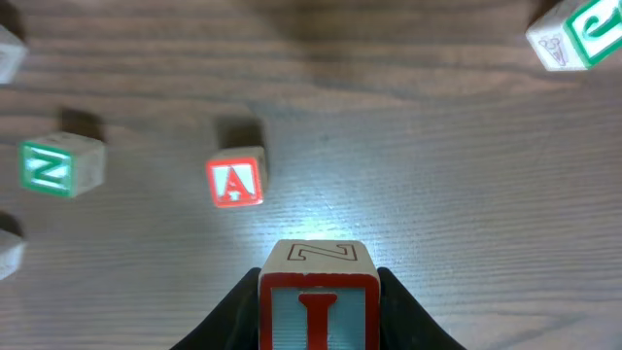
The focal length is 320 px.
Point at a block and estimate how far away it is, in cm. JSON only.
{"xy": [318, 276], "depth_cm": 7.8}
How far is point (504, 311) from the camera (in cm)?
24.8
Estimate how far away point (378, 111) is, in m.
0.202
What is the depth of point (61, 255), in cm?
23.4
